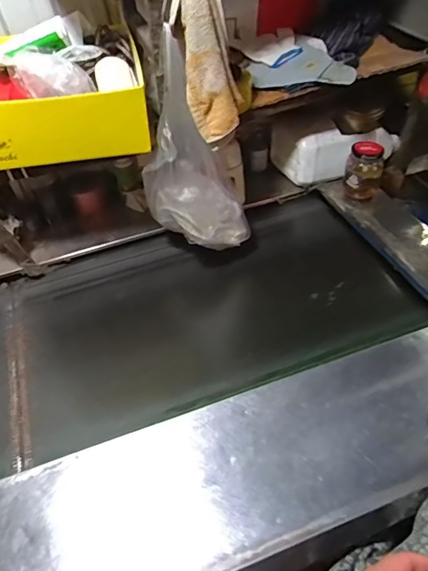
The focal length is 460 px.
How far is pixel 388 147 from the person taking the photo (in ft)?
3.944

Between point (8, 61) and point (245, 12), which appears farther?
point (245, 12)

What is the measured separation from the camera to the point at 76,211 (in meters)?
1.125

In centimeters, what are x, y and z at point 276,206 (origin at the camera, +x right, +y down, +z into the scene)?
(15.5, -19.6, 114.4)

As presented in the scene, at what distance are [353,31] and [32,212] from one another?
2.630 ft

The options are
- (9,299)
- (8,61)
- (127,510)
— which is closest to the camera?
(127,510)

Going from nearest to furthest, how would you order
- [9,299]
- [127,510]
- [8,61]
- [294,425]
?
[127,510] → [294,425] → [8,61] → [9,299]

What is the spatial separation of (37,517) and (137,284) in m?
0.530

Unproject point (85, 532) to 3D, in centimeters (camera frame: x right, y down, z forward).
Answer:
(-17.0, 32.8, 60.8)

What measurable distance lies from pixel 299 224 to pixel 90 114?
0.592 meters

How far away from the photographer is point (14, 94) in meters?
0.810

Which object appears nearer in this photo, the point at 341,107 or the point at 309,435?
the point at 309,435

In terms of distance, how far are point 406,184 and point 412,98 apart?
1.036ft

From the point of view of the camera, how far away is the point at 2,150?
0.754 m

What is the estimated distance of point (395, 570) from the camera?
0.462 metres

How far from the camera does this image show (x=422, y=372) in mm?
735

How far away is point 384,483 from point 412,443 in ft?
0.260

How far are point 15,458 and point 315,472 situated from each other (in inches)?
17.94

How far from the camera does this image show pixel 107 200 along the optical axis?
1179mm

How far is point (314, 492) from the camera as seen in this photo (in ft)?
2.056

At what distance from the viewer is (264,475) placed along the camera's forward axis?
0.649 m

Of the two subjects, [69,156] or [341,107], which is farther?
[341,107]

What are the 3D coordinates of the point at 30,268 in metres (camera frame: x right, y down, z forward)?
(-0.391, -0.037, 0.980)
